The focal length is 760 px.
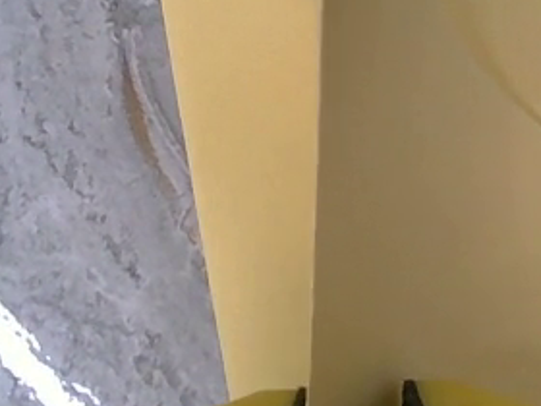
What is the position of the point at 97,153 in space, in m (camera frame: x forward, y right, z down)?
(0.124, -0.027, -0.008)

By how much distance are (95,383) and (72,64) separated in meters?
0.051

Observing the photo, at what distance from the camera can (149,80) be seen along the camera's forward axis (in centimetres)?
12.3

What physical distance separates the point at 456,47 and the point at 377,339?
0.044m

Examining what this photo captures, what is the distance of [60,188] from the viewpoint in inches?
4.91

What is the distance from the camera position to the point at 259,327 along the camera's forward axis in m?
0.114

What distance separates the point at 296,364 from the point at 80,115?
5.3 cm

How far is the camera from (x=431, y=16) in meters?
0.110

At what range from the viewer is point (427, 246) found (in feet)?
0.354

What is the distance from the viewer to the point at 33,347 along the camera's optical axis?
12.4cm

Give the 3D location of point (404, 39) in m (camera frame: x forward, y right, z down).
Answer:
(0.111, 0.020, -0.025)

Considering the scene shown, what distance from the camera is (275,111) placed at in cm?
11.5

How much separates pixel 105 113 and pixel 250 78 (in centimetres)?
2.5

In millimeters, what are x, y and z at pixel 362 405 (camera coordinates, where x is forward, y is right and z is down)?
(108, 13, 28)

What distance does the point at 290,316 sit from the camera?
0.367 ft

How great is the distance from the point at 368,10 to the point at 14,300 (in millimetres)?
72

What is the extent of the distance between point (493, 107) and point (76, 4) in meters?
0.070

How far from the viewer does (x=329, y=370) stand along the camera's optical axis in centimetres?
10.9
